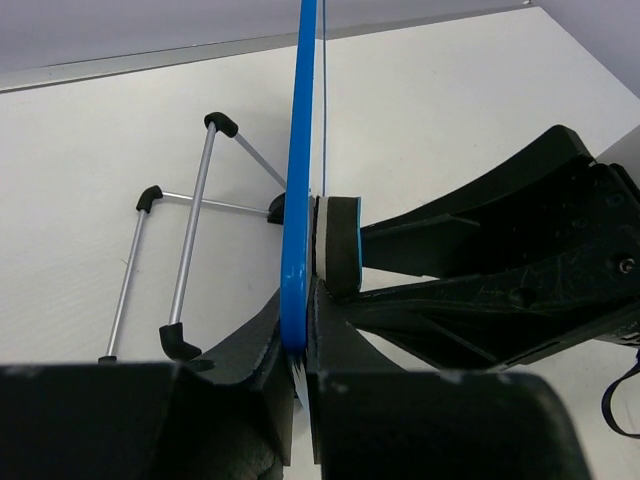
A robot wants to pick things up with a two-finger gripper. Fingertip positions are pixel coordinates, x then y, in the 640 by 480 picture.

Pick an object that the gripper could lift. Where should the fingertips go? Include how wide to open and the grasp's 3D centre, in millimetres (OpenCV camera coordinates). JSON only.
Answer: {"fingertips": [[178, 145], [257, 154]], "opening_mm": 67, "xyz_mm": [-85, -82, 339]}

